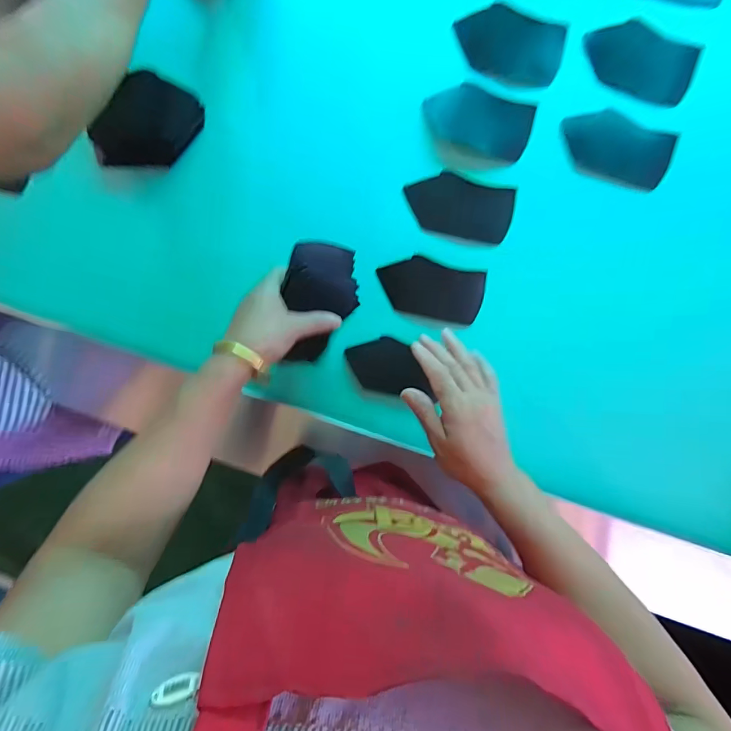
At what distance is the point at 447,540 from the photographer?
10.98 inches

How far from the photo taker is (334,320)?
434mm

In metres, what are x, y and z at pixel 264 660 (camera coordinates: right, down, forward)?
(-0.039, 0.114, 0.161)

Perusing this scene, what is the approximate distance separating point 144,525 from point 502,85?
1.938ft

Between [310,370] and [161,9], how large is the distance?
458 millimetres

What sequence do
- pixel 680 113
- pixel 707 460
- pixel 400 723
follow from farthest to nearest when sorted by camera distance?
pixel 707 460, pixel 680 113, pixel 400 723

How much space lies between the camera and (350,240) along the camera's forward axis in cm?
52.3

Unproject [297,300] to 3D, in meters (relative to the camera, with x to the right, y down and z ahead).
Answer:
(-0.070, -0.067, 0.423)

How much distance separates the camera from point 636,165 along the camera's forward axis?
19.36 inches

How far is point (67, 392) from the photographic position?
0.647m

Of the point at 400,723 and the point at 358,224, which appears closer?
the point at 400,723

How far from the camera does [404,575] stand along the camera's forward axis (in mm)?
196

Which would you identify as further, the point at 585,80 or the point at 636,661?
the point at 585,80

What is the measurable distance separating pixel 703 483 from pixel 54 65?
2.778 ft

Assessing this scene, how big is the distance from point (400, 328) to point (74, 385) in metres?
0.544

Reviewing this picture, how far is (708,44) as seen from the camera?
0.460 metres

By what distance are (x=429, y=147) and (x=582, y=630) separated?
1.616ft

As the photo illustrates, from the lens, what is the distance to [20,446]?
532mm

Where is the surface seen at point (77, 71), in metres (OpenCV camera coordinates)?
(-0.239, -0.244, 0.339)

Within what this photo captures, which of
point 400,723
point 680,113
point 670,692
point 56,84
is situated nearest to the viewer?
point 400,723

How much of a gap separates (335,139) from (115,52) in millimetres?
241

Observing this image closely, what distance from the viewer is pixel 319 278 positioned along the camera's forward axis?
0.425 meters

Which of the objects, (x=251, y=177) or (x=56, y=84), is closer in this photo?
(x=56, y=84)
